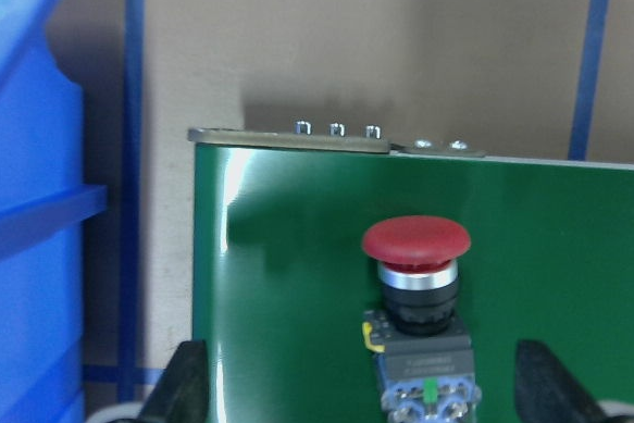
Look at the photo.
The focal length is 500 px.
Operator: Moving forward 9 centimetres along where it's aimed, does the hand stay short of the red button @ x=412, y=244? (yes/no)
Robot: No
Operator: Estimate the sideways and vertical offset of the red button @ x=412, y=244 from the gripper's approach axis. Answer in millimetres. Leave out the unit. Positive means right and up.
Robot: [+21, +23]
